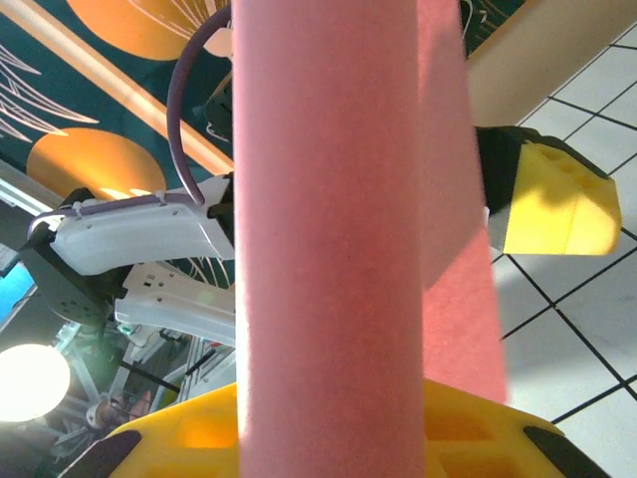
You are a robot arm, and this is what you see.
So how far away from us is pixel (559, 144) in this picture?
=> 19.7 cm or so.
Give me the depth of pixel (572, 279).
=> That's 41.1 cm.
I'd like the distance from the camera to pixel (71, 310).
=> Roughly 39.6 cm from the viewpoint.
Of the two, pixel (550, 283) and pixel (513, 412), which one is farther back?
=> Pixel (550, 283) is the more distant one.
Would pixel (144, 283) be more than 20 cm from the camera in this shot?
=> Yes.
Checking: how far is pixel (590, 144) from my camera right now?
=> The camera is 49.3 cm from pixel (590, 144).
